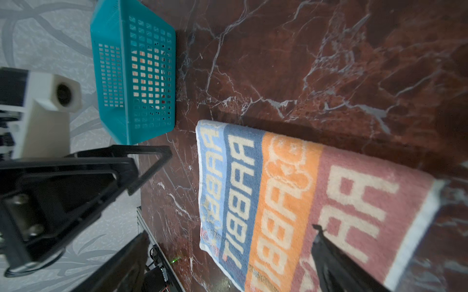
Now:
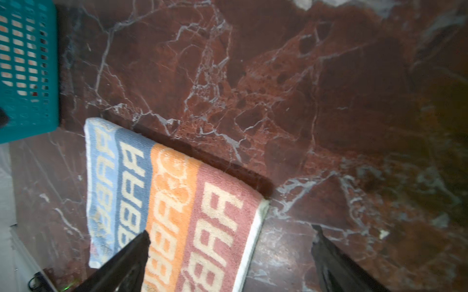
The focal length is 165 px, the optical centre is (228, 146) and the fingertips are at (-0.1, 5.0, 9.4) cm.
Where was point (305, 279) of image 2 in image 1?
out of view
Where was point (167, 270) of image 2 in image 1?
[281, 260]
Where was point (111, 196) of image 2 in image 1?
[220, 185]
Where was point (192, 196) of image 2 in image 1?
[313, 182]
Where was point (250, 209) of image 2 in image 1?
[415, 193]
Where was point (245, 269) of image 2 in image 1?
[404, 268]
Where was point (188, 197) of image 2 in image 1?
[307, 183]
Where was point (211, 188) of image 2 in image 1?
[341, 172]
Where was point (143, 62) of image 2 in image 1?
[254, 53]
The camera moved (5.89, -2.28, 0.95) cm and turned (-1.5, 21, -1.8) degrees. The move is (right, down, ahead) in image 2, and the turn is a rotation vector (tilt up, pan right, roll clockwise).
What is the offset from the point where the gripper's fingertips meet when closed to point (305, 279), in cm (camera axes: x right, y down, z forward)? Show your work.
Same point in image 1: out of view, so can't triangulate
Depth by eye ≈ 13.9 cm
Right of the camera ≈ 6.5 cm
Down from the camera ≈ 10.5 cm
Offset = (right, down, depth) - fingertips = (6.5, 10.5, 13.9) - (-0.1, 5.0, 9.4) = (6.6, 5.5, 4.5) cm
Is that point where the fingertips would close? no
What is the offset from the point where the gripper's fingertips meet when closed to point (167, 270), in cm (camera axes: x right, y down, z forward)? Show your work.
Same point in image 1: (281, 260)
Lens distortion: small
Without the rotation = (281, 260) rotated by (1.5, -21, 1.8) degrees = (215, 250)
Shift in x = 215 - 167 = 48 px
Pixels from centre = 215 - 228 = -13 px
Depth = (focal length · move right - pixels from centre · move ahead) / shift = (165 · 5.89 - (-13) · 0.95) / 48 = (971.85 - (-12.35)) / 48 = 984.2 / 48 = 20.5 cm
Right of the camera ≈ -7.6 cm
Down from the camera ≈ 14.5 cm
Offset = (right, down, depth) - fingertips = (-7.6, 14.5, 20.5) - (-0.1, 5.0, 9.4) = (-7.5, 9.5, 11.1) cm
Is that point where the fingertips would close? no
